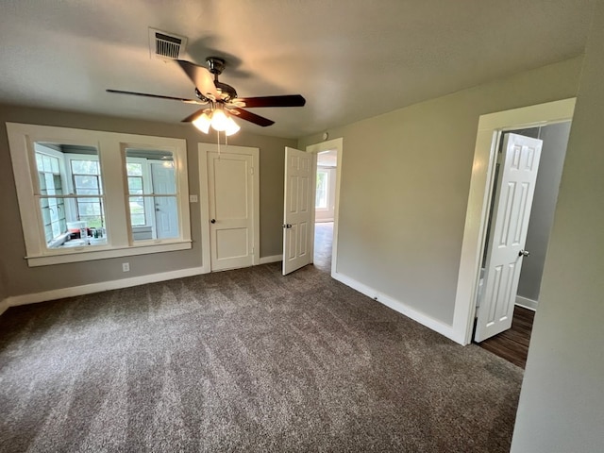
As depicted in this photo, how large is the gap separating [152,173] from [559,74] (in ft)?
14.9

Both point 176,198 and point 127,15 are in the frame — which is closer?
point 127,15

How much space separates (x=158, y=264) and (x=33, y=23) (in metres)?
2.96

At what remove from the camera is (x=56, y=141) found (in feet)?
9.68

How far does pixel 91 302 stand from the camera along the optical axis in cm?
306

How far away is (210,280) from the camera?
378cm

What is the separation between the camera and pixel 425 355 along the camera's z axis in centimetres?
219

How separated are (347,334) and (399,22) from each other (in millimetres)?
2419

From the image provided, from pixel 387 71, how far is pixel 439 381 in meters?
2.33

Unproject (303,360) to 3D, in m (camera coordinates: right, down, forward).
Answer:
(0.01, 1.11, 2.11)

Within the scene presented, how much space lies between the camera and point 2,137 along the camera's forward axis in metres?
2.71

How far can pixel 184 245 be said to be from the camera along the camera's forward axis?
12.6ft

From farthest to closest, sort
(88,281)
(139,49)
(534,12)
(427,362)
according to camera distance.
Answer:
1. (88,281)
2. (427,362)
3. (139,49)
4. (534,12)

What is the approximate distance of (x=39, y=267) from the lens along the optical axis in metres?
3.02

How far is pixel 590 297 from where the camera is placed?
613 millimetres

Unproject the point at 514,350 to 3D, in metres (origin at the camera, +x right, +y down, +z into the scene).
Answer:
(1.93, 1.12, 2.29)

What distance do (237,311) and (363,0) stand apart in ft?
9.30

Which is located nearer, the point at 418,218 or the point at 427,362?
the point at 427,362

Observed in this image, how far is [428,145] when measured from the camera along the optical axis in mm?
2492

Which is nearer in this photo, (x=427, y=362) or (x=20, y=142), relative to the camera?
(x=427, y=362)

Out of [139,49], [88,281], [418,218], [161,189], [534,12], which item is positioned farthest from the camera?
[161,189]

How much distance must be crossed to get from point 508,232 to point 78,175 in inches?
192

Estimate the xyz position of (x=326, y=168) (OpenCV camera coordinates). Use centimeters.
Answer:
(93, -225, 980)
